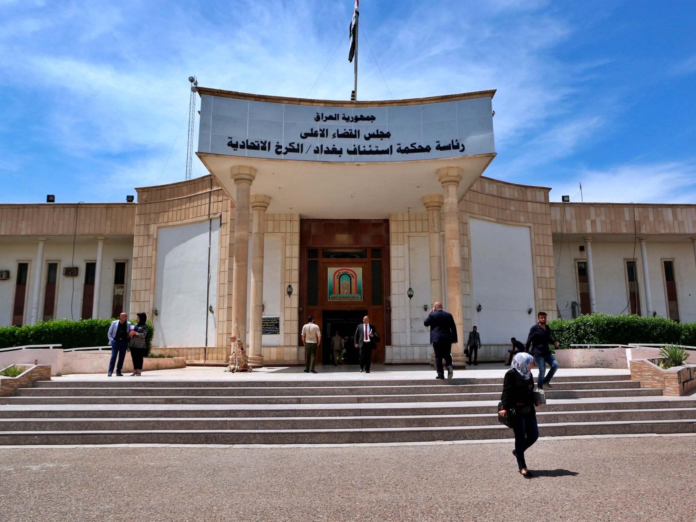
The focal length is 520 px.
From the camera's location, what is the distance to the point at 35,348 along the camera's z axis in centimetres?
1504

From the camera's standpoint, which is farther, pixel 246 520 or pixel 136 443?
pixel 136 443

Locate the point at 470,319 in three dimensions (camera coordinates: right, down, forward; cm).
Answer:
(445, 212, 1898)

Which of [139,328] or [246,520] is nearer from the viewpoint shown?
[246,520]

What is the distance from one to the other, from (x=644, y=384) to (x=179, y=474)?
8976 mm

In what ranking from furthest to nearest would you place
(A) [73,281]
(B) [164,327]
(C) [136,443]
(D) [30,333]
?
1. (A) [73,281]
2. (B) [164,327]
3. (D) [30,333]
4. (C) [136,443]

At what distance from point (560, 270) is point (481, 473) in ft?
67.1

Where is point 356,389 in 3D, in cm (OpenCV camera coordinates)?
(16, 246, 1002)

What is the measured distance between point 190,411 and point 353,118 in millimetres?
9034

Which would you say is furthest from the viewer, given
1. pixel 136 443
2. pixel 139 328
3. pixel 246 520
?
pixel 139 328

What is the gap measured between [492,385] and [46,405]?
825cm

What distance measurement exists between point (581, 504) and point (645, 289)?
2309cm

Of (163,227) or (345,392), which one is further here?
(163,227)

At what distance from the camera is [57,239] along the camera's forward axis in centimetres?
2439

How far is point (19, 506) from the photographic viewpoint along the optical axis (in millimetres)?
4824

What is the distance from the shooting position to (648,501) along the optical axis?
4.82 meters

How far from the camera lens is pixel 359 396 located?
9.50m

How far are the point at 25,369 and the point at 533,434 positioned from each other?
997 centimetres

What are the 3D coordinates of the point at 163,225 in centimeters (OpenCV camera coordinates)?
(-746, -143, 2114)

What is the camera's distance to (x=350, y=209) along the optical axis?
1820 centimetres

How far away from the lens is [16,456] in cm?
704

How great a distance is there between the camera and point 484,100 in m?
14.1

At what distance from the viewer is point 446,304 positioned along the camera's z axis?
18.1m
